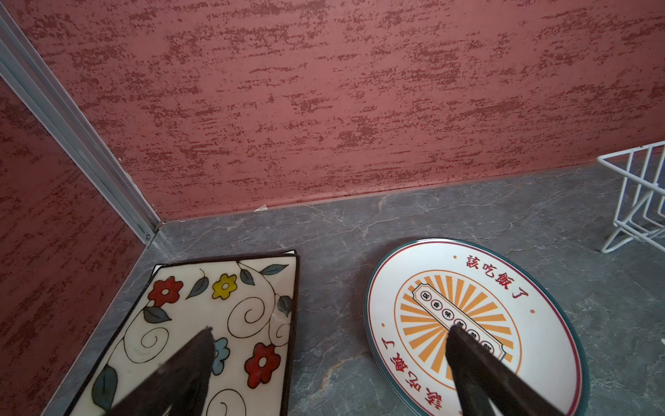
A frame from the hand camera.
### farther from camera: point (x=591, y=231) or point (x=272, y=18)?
point (x=591, y=231)

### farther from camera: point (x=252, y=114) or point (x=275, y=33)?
point (x=252, y=114)

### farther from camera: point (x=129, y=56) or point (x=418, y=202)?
point (x=418, y=202)

